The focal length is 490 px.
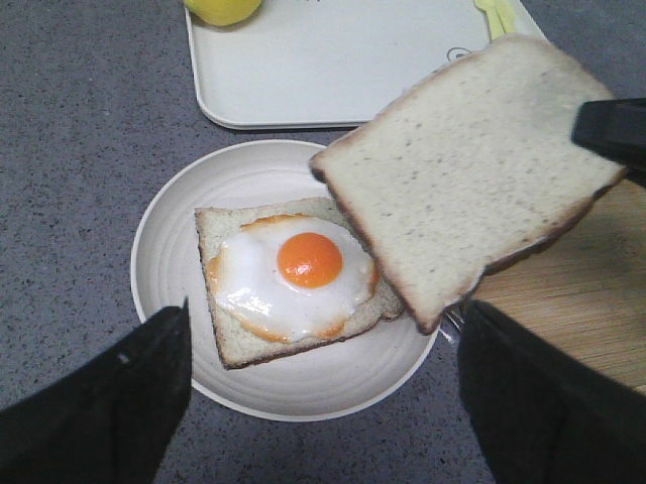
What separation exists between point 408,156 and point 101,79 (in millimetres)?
285

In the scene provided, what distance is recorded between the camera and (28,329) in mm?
285

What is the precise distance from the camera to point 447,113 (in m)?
0.246

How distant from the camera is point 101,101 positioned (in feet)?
1.277

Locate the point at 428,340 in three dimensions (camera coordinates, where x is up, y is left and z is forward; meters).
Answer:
(-0.073, -0.064, 0.302)

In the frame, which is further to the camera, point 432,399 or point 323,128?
point 323,128

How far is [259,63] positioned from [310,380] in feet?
0.940

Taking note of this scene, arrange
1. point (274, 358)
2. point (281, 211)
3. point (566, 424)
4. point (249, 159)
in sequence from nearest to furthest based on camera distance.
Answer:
1. point (566, 424)
2. point (274, 358)
3. point (281, 211)
4. point (249, 159)

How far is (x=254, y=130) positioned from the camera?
40.2 cm

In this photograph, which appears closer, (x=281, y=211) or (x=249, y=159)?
(x=281, y=211)

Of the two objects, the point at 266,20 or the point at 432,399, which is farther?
the point at 266,20

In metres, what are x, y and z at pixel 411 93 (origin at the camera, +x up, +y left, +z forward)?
(0.065, -0.045, 0.254)

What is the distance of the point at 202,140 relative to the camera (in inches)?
15.24

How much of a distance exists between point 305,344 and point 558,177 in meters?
0.164

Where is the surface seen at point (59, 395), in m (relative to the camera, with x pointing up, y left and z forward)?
(-0.026, 0.039, 0.074)

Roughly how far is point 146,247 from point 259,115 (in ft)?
0.522

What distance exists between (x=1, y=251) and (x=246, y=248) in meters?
0.150

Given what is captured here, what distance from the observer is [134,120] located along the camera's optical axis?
0.385 metres

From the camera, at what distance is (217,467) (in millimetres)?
266

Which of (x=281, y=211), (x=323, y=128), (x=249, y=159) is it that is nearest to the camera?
(x=281, y=211)

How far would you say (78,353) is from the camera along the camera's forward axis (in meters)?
0.284

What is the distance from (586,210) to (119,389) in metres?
0.211

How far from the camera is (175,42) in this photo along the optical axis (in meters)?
0.442
